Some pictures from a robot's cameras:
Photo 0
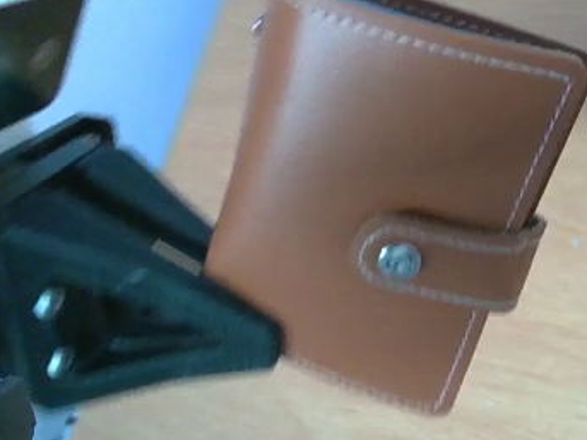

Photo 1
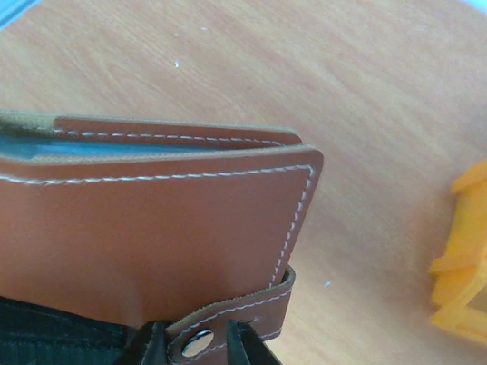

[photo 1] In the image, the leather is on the left.
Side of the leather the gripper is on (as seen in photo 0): left
